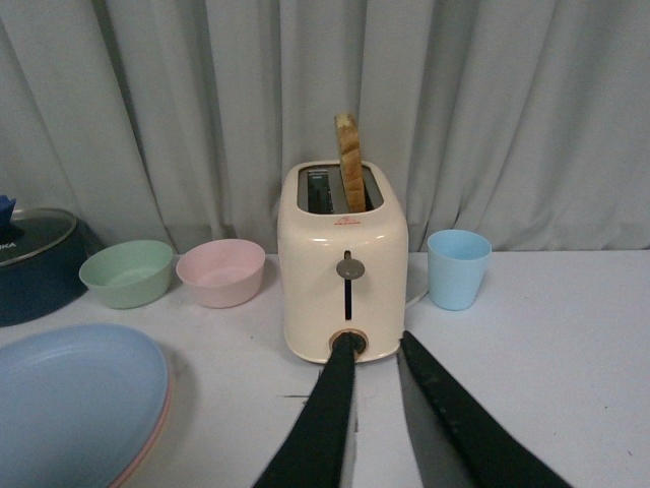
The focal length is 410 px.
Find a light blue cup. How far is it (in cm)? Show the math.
Pixel: (454, 287)
Edges: (459, 230), (459, 309)
Size in the image = 309 - 230 = 79 px
Real size: about 10.1 cm
Distance = focal length * real size / size in the image = 410 * 10.1 / 79 = 52.4 cm
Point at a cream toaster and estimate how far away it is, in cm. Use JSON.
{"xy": [343, 259], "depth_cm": 35.0}
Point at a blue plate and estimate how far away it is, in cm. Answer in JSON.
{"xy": [84, 386], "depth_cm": 40.3}
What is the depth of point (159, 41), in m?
0.45
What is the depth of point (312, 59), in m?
0.46
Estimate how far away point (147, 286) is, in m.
0.52
